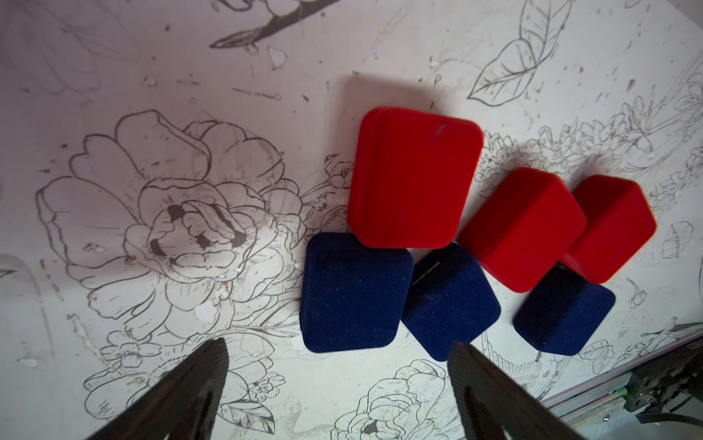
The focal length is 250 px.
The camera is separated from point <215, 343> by 9 cm.
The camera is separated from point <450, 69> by 12 cm.
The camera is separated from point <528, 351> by 22 cm.
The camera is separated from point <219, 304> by 13 cm.
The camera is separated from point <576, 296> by 17 cm.
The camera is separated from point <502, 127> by 13 cm.
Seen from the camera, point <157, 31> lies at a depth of 9 cm.
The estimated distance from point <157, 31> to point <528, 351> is 32 cm.
